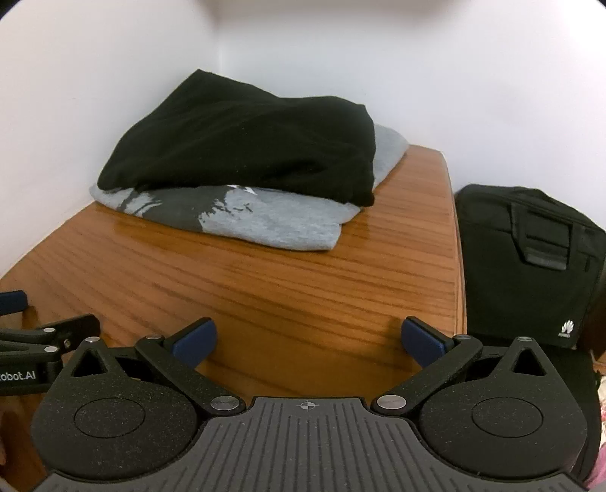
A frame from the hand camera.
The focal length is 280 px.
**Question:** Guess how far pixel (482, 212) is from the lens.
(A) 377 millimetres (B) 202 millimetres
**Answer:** A

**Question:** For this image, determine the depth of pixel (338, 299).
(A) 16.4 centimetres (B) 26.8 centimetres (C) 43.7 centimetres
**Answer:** A

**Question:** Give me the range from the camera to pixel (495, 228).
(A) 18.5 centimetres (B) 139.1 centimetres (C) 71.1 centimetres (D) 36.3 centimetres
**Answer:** D

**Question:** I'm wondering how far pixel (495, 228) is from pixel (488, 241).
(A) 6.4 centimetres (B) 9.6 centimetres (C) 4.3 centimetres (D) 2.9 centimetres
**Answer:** D

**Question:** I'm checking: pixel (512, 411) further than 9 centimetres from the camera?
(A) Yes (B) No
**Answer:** B

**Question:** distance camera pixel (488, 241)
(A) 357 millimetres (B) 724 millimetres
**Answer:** A

